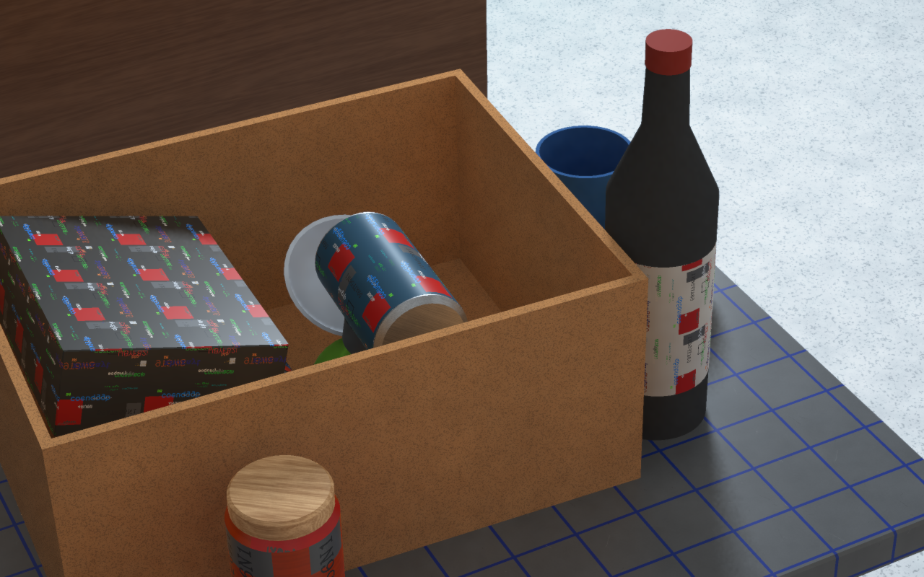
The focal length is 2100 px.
Q: I want to know how far the box at (127,316) is from the camera. I need it in metres. Number only.
A: 1.33
Q: I want to know how far the bottle at (669,238) is from the camera. I need it in metres. Number only.
A: 1.38
Q: I want to know how far the can at (382,281) is from the camera. I need it in metres. Number only.
A: 1.36
Q: I want to know how far the jar at (284,520) is from the camera. I need it in metres. Number only.
A: 1.22
Q: I want to know how far the spot at (780,177) is from the camera. I need it in metres. Number only.
A: 3.09
